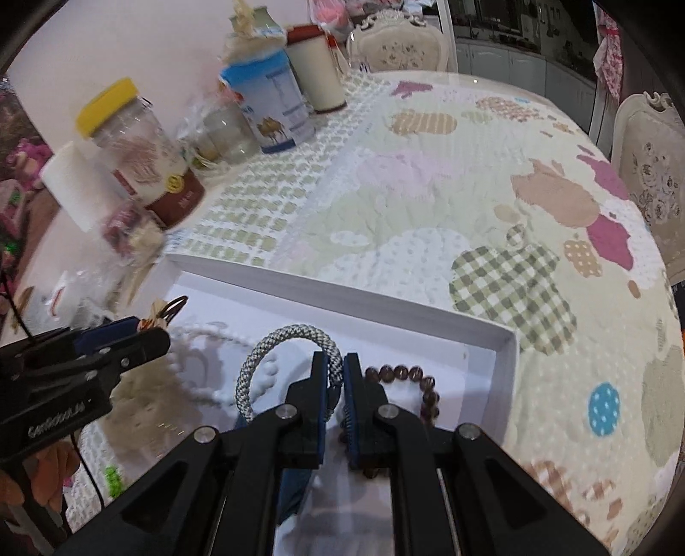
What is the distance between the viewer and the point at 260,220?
11.27 inches

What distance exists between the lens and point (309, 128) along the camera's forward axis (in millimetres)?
367

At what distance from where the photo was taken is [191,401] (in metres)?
0.182

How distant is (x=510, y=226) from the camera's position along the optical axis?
0.634 feet

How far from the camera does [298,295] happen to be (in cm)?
20.0

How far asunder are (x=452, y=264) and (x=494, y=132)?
275 millimetres

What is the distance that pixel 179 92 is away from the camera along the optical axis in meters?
0.378

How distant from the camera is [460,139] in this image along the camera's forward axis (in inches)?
11.03

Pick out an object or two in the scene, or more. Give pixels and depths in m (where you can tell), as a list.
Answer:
- cream canister [316, 71]: 0.338 m
- white paper roll [71, 188]
- woven bangle [274, 368]

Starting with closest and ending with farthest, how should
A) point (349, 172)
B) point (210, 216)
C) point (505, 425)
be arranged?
point (505, 425)
point (349, 172)
point (210, 216)

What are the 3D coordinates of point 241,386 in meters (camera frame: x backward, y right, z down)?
(-0.130, -0.048, 0.051)

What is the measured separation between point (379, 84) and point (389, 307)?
0.592 metres

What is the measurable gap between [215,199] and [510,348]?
40.4 cm

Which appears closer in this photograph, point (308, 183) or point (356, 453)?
point (356, 453)

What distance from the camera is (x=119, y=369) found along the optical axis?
0.099 m

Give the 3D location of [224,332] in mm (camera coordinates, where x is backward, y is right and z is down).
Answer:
(-213, -91, 34)

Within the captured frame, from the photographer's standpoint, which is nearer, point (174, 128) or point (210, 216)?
point (210, 216)

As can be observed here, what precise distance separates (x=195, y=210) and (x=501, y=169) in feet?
1.430
